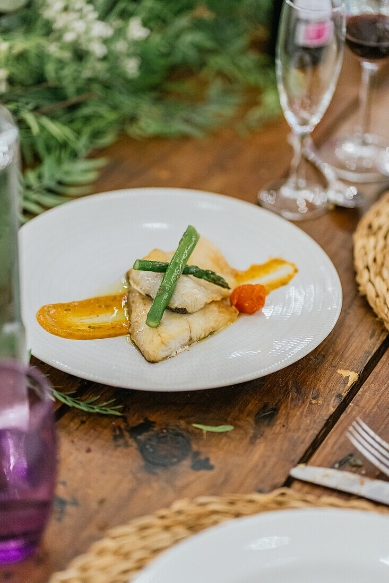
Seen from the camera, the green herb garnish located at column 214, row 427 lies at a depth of 741 mm.
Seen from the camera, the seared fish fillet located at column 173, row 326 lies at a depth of 777 mm.
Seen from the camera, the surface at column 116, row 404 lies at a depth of 760 mm.
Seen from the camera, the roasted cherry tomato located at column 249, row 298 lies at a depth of 819 mm.
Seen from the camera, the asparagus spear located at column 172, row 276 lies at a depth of 807 mm.
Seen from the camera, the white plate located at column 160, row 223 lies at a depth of 921 mm.
